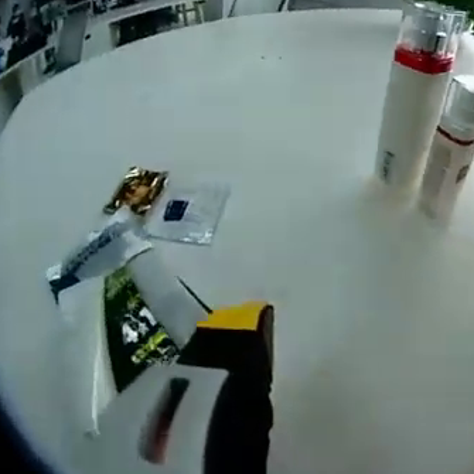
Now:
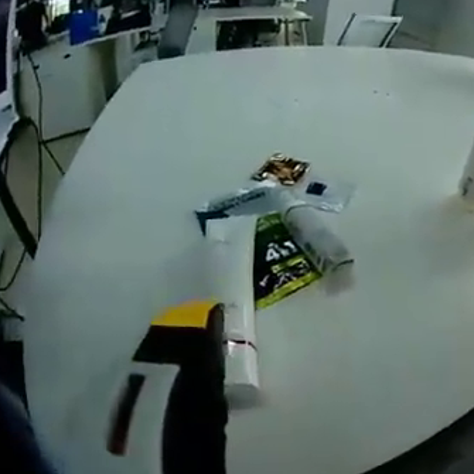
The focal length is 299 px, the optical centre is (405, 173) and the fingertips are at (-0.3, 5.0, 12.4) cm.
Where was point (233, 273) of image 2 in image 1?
[83, 378]
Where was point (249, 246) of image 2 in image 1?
[100, 328]
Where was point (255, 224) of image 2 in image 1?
[103, 289]
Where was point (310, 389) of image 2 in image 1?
out of view
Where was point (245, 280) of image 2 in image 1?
[100, 385]
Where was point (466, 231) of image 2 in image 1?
[396, 230]
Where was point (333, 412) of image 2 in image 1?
out of view
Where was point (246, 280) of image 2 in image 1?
[102, 384]
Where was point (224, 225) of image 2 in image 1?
[73, 298]
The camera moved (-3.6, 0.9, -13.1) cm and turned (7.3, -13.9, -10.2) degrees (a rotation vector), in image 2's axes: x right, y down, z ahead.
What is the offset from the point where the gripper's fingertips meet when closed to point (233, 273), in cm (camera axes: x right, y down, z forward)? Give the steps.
Same point in image 1: (83, 378)
Lens distortion: too large to triangulate
Depth by eye ≈ 22.1 cm
Right of the camera ≈ -15.1 cm
Down from the camera ≈ 8.8 cm
From the fingertips = (right, down, depth) - fingertips = (-15.1, 8.8, 22.1) - (-0.3, 5.0, 12.4) = (-14.8, 3.8, 9.7) cm
Would the fingertips close on that exact spot? no
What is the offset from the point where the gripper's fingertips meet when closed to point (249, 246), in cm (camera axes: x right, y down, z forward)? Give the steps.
Same point in image 1: (100, 328)
Lens distortion: too large to triangulate
Depth by eye ≈ 25.4 cm
Right of the camera ≈ -15.0 cm
Down from the camera ≈ 7.1 cm
From the fingertips = (right, down, depth) - fingertips = (-15.0, 7.1, 25.4) - (-0.3, 5.0, 12.4) = (-14.7, 2.1, 13.0) cm
Would the fingertips close on that exact spot? no
